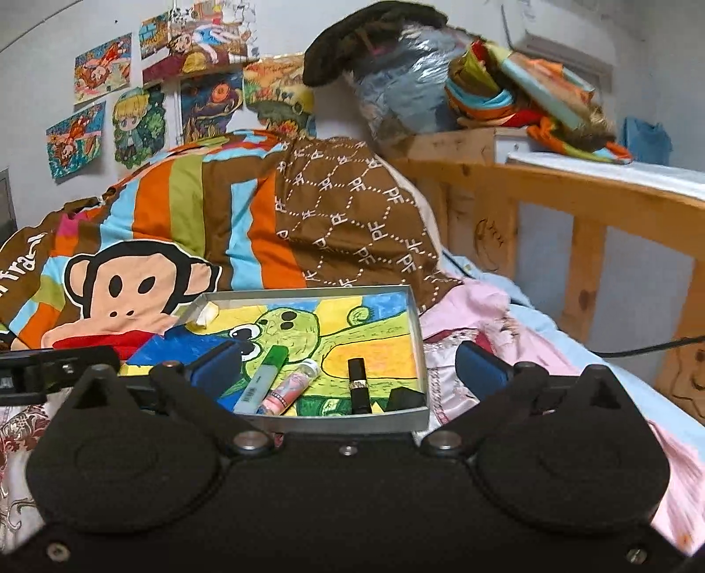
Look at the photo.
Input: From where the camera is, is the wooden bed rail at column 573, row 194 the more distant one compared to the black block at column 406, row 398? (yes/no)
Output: yes
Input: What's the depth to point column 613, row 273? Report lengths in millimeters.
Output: It's roughly 317mm from the lens.
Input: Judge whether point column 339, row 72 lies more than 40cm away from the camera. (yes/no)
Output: yes
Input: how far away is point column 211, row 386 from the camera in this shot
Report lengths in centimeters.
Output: The camera is 10.3cm from point column 211, row 386.
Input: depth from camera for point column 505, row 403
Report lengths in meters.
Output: Looks like 0.067m.
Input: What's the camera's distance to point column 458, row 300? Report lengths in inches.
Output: Estimated at 19.6in.
